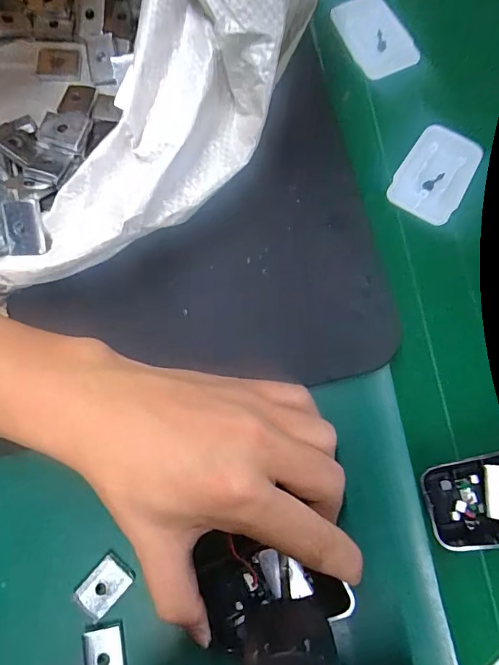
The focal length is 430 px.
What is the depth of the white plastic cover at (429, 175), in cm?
29.3
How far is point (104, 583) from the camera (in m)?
0.226
